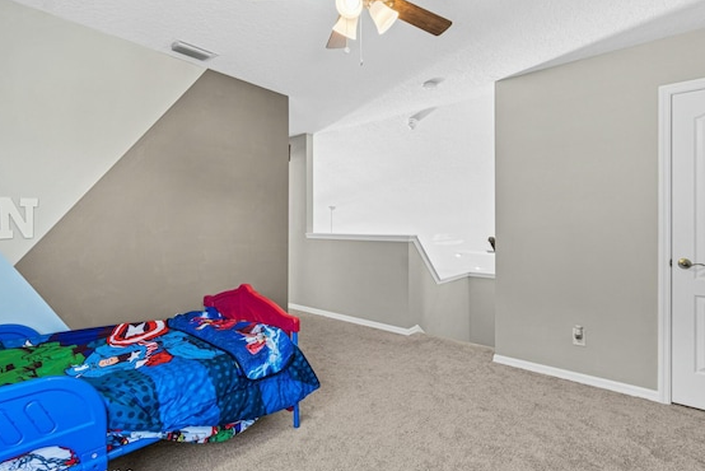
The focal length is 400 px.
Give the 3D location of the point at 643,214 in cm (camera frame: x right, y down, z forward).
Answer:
(190, -14, 253)

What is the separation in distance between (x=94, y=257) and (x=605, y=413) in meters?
3.28

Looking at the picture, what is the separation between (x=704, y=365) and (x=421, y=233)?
10.2 ft

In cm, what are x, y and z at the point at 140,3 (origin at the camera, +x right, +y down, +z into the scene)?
(-116, -127, 223)

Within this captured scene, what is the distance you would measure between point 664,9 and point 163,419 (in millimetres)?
3236

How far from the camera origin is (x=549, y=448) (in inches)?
78.2

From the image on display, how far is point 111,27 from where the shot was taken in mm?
2498

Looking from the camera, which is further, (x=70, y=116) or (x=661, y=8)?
(x=70, y=116)

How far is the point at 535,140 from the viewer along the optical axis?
9.80 ft

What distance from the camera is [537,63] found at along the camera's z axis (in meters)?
2.85

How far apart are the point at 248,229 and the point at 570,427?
105 inches

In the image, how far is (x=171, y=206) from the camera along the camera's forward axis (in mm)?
2953

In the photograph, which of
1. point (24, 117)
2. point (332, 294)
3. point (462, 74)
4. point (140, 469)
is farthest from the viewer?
point (332, 294)

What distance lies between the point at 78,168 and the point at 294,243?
2958 mm

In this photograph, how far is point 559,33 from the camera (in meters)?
2.42

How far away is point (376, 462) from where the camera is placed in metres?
1.91

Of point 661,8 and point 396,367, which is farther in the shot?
point 396,367

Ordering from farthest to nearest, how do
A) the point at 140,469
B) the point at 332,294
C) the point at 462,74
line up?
the point at 332,294 → the point at 462,74 → the point at 140,469

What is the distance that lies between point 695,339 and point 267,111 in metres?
3.53

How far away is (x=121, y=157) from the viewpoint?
106 inches

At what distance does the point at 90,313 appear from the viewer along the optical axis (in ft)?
8.52

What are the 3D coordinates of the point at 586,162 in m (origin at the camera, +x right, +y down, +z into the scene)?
(1.65, -0.52, 2.75)

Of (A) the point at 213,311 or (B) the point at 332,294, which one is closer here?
(A) the point at 213,311
